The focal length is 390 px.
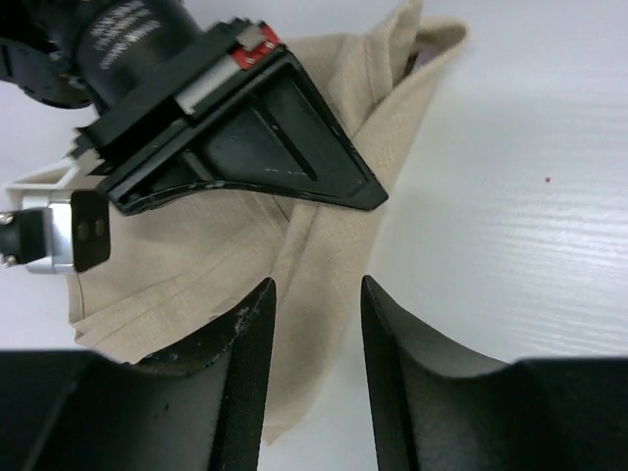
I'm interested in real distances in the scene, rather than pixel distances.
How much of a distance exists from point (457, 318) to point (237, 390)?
13.0 centimetres

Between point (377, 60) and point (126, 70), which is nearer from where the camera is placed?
point (126, 70)

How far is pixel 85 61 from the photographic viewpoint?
158mm

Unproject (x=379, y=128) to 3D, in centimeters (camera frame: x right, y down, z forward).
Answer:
(2.9, -5.3, 18.6)

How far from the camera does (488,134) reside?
0.619ft

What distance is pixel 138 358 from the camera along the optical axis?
25.5 centimetres

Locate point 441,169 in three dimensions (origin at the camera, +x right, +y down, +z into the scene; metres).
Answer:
(0.062, -0.035, 0.196)

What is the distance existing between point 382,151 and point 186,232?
0.141 m

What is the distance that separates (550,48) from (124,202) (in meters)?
0.209

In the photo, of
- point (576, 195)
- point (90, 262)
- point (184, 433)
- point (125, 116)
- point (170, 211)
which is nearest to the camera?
point (184, 433)

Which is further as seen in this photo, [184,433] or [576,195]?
[576,195]

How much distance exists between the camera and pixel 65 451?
34mm

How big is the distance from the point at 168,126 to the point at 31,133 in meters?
0.282

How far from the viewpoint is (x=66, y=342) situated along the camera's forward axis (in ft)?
0.953

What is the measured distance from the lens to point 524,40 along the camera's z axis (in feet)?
0.616

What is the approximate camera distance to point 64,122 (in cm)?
33.1

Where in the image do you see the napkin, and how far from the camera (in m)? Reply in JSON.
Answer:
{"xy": [197, 266], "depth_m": 0.248}

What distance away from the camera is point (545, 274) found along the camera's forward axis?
0.171 m
